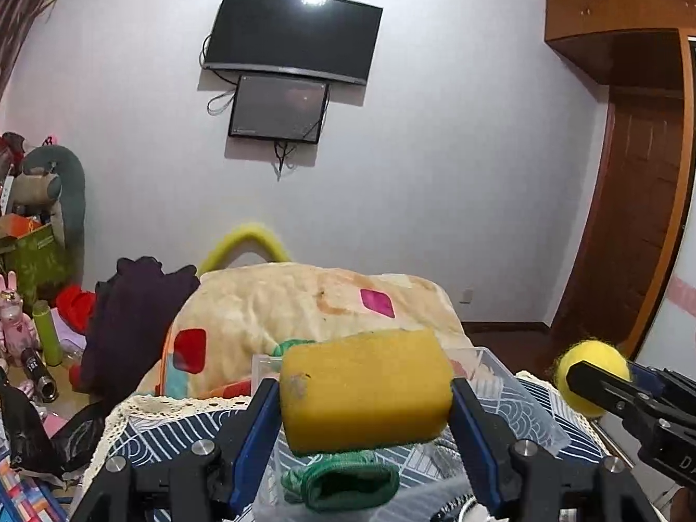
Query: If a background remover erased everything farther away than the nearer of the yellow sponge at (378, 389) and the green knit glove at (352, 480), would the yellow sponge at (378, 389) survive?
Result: yes
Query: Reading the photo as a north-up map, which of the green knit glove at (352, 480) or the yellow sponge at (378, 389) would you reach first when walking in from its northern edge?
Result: the yellow sponge
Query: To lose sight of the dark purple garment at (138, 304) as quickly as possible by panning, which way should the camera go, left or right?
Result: right
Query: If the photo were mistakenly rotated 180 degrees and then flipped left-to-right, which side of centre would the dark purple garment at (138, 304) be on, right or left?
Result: left
